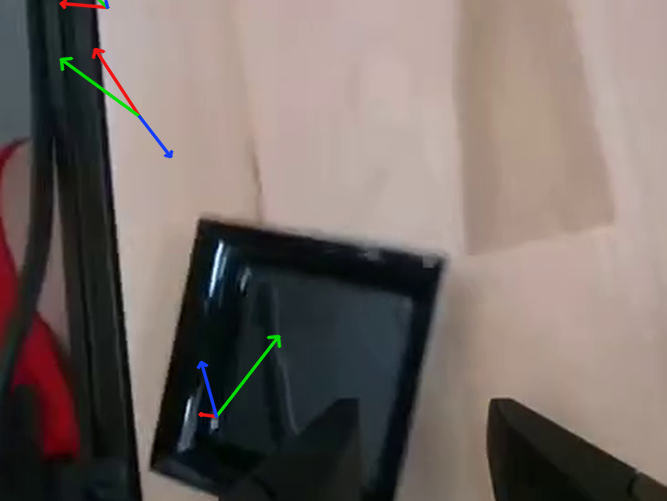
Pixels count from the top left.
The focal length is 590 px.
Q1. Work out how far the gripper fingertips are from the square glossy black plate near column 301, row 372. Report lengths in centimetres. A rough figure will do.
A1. 4 centimeters

